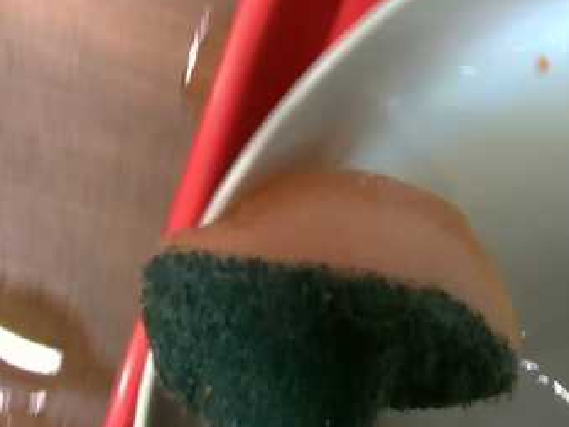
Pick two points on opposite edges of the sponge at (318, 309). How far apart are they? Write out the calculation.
Real size ≈ 3.3 cm
Endpoints: (246, 200), (384, 409)
Size in pixels = √((384 - 246)² + (409 - 200)²) = 250 px
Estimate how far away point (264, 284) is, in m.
0.062
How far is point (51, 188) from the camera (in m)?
0.092
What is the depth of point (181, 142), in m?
0.091
